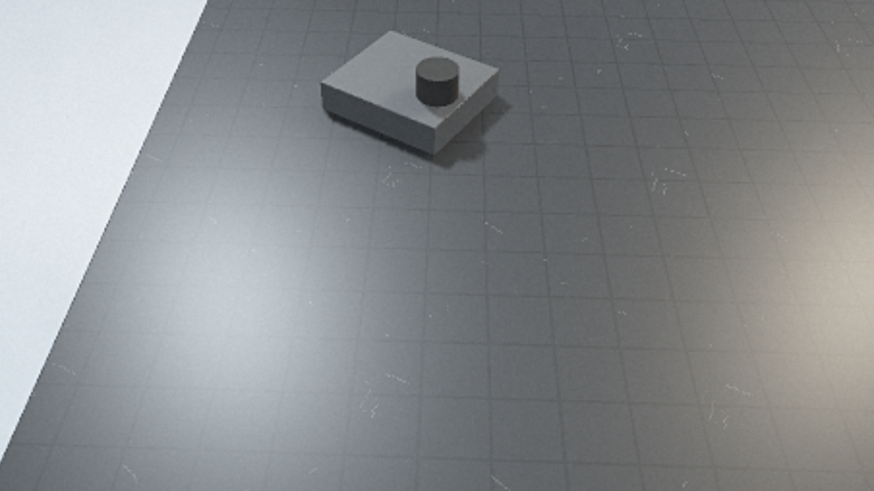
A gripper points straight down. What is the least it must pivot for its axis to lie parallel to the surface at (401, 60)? 90°
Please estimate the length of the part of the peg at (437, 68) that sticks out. 2 cm
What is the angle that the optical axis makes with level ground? 45°
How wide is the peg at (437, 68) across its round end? 3 cm
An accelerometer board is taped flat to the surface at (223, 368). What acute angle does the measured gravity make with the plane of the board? 90°
